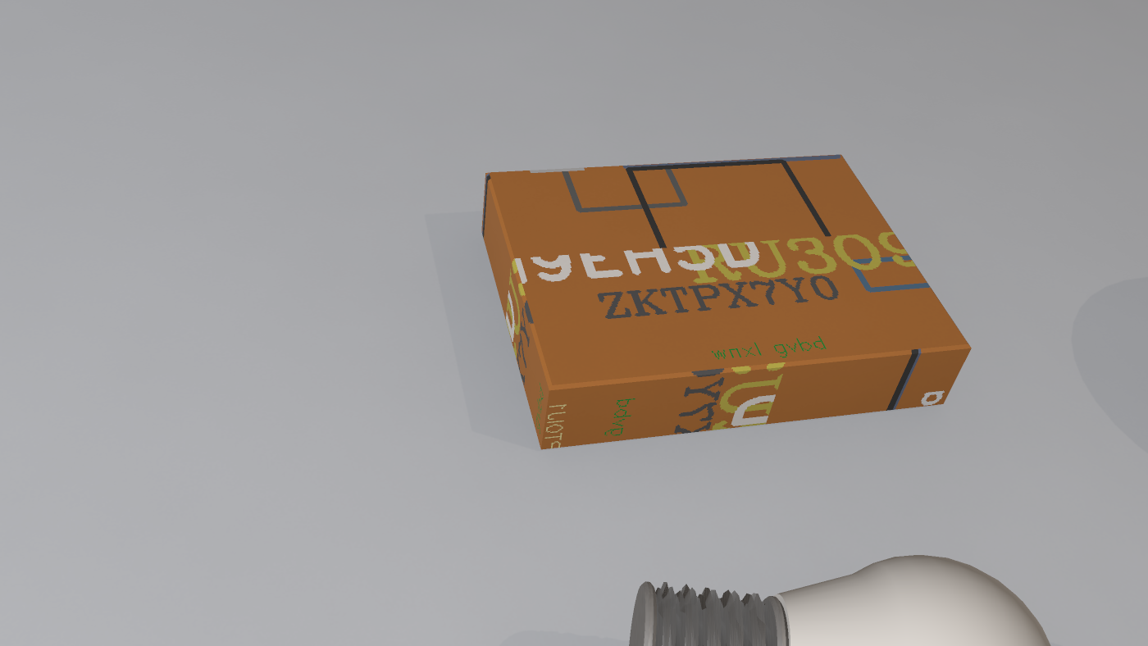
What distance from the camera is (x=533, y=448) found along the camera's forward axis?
27.1cm

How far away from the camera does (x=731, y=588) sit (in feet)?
0.813

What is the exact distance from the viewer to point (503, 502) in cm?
25.8

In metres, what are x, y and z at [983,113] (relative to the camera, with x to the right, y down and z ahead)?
(0.150, -0.077, 0.408)

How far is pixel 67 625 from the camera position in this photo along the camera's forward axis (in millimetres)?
224

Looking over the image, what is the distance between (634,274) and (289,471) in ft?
0.322

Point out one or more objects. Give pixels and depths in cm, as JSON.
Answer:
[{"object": "box", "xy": [709, 298], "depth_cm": 28.3}]

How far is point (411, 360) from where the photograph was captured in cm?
28.7

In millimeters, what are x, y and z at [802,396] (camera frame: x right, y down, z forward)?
(57, 18, 279)

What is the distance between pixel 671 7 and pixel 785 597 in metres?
0.292

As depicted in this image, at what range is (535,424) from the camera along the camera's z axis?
0.896 feet

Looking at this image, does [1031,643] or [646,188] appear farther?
[646,188]

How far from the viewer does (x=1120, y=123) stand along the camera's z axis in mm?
414

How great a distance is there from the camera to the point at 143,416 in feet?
0.868

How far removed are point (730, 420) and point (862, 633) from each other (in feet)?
0.293

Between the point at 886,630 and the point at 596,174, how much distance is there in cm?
16.2

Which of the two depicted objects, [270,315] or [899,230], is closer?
[270,315]

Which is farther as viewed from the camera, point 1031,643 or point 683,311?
point 683,311
